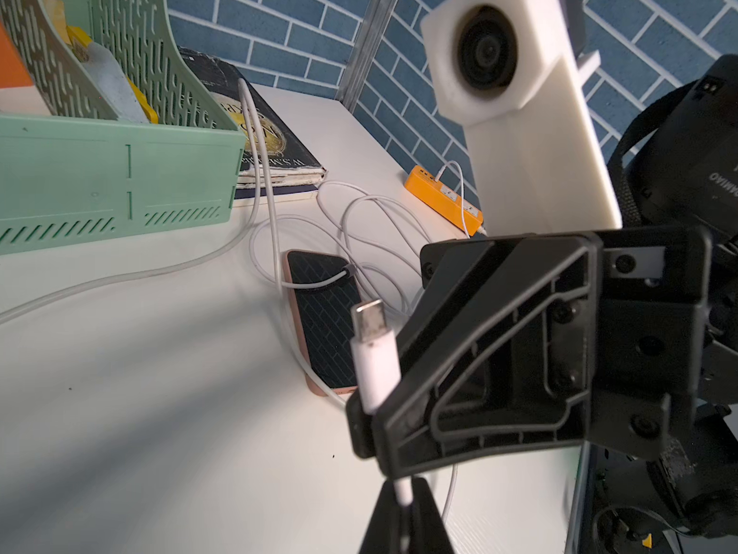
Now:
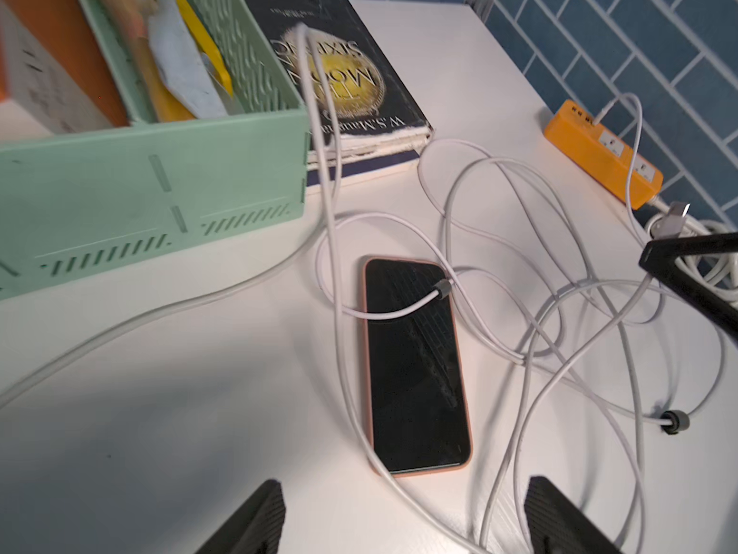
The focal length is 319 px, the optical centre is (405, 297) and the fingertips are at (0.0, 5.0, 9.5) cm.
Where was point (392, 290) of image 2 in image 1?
[310, 271]
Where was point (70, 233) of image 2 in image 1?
[34, 202]
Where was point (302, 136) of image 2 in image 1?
[238, 152]
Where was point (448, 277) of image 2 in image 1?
[351, 263]
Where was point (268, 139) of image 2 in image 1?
[213, 149]
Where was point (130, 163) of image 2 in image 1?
[108, 147]
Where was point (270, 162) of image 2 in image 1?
[211, 167]
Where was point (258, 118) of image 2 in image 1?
[209, 132]
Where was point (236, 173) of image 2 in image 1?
[184, 171]
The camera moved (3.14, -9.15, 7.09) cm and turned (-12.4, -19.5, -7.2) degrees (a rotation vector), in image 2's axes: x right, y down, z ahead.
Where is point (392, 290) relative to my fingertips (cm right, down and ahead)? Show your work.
In image 1: (310, 271)
Lens distortion: small
With the camera's turn undone = (310, 271) rotated by (12.4, 19.5, 7.2) degrees = (428, 196)
Shift in y = 196 - 290 = -94 px
Pixels from centre = 196 - 297 = -101 px
Depth = (focal length · move down - pixels from centre · move ahead) / shift = (319 · (-9.15) - (-101) · 7.09) / (-94) = (-2918.85 - (-716.09)) / (-94) = -2202.76 / (-94) = 23.4 cm
Right of the camera = (x - centre x) · depth / focal length = (392 - 405) · 23.4 / 319 = -1.0 cm
Down from the camera = (y - centre y) · depth / focal length = (290 - 297) · 23.4 / 319 = -0.5 cm
Offset = (right, down, depth) - fingertips = (-1.0, -0.5, 23.4) - (0.0, 5.0, 9.5) = (-1.0, -5.5, 13.9) cm
If I closed now, would that point be between the fingertips? no
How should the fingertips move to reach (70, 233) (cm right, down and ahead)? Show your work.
In image 1: (34, 202)
Lens distortion: small
With the camera's turn undone = (34, 202) rotated by (12.4, 19.5, 7.2) degrees = (217, 124)
Shift in x = 217 - 70 = 147 px
Pixels from centre = 217 - 405 = -188 px
Depth = (focal length · move right - pixels from centre · move ahead) / shift = (319 · 3.14 - (-188) · 7.09) / 147 = (1001.66 - (-1332.92)) / 147 = 2334.58 / 147 = 15.9 cm
Right of the camera = (x - centre x) · depth / focal length = (70 - 405) · 15.9 / 319 = -16.7 cm
Down from the camera = (y - centre y) · depth / focal length = (233 - 297) · 15.9 / 319 = -3.2 cm
Offset = (right, down, depth) - fingertips = (-16.7, -3.2, 15.9) - (0.0, 5.0, 9.5) = (-16.7, -8.2, 6.4) cm
If I closed now, would that point be between the fingertips? no
